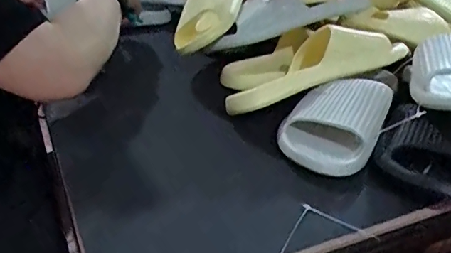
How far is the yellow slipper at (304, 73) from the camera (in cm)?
60.6
